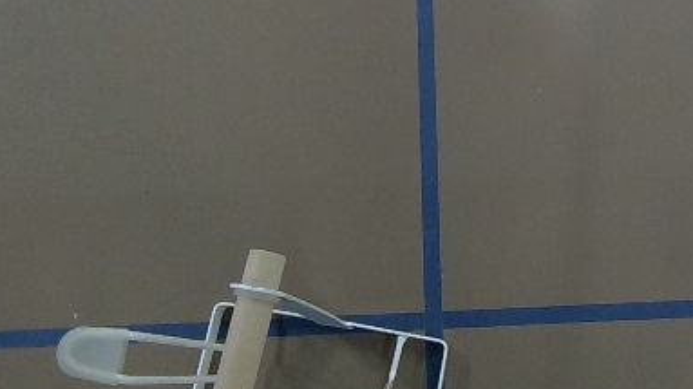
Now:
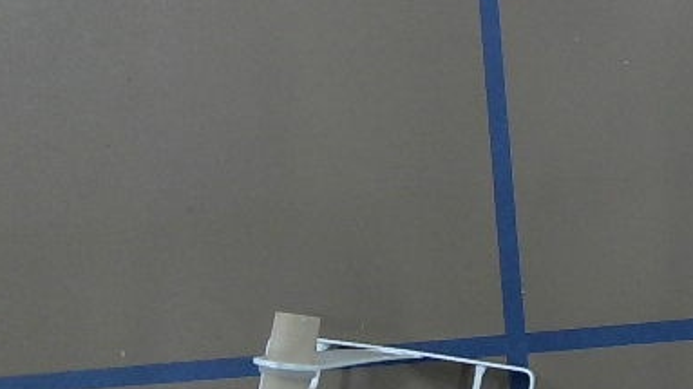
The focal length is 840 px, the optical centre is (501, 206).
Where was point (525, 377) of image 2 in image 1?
[440, 347]
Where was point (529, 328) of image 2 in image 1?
[445, 307]
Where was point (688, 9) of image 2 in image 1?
[592, 50]
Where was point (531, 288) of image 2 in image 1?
[449, 273]
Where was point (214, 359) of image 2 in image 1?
[161, 324]
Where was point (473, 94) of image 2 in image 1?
[408, 107]
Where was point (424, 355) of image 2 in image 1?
[354, 325]
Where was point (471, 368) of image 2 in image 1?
[394, 338]
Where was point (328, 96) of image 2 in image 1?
[280, 100]
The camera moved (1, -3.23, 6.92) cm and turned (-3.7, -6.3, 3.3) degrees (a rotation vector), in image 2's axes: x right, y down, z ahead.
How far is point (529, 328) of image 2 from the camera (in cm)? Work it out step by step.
In image 1: (445, 307)
Lens distortion: small
With the camera's turn undone = (445, 307) rotated by (3.7, 6.3, -3.3) degrees = (542, 253)
Disparity in y = 253 − 328 = -75 px
Pixels from centre = 253 − 206 = 47 px
Depth = (focal length × move down − pixels from centre × move ahead) ÷ disparity = (840 × (-3.23) − 47 × 6.92) ÷ (-75) = (-2713.2 − 325.24) ÷ (-75) = -3038.44 ÷ (-75) = 40.5 cm
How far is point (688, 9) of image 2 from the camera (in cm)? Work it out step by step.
In image 1: (592, 50)
Lens distortion: small
With the camera's turn undone = (592, 50) rotated by (3.7, 6.3, -3.3) degrees = (678, -18)
Disparity in y = -18 − 9 = -27 px
Pixels from centre = -18 − 206 = -224 px
Depth = (focal length × move down − pixels from centre × move ahead) ÷ disparity = (840 × (-3.23) − (-224) × 6.92) ÷ (-27) = (-2713.2 − (-1550.08)) ÷ (-27) = -1163.12 ÷ (-27) = 43.1 cm
